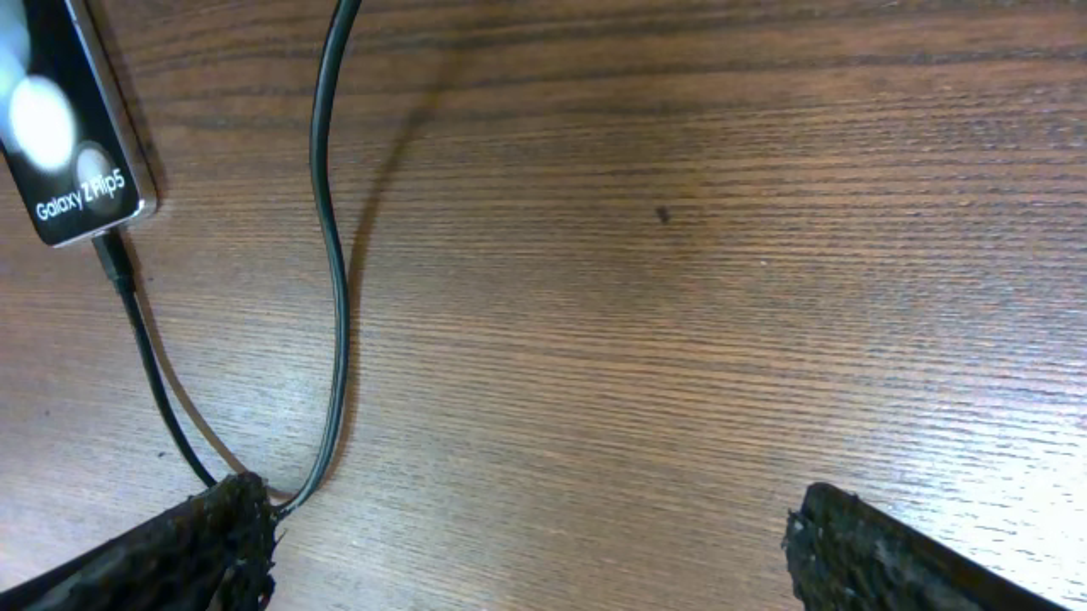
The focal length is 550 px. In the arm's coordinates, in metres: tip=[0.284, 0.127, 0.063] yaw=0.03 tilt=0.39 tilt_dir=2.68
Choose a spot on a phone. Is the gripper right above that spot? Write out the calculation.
Phone: at (73, 153)
Spot straight below the gripper: (625, 366)
Offset right in the picture ≈ -0.215 m
Offset up in the picture ≈ 0.060 m
Picture right, in the arm's axes = (cos(yaw), sin(yaw)) = (cos(0.03), sin(0.03)) = (1.000, 0.030)
Picture up, in the arm's axes = (-sin(yaw), cos(yaw)) = (-0.030, 1.000)
Move = offset right × picture right + offset up × picture up = -0.215 × (1.000, 0.030) + 0.060 × (-0.030, 1.000) = (-0.217, 0.054) m
Target = tip + move = (0.284, 0.127) + (-0.217, 0.054) = (0.067, 0.181) m
Distance to move = √((-0.217)² + 0.054²) = 0.224 m
Lined up (within 0.02 m)? 0.224 ≥ 0.02, so no
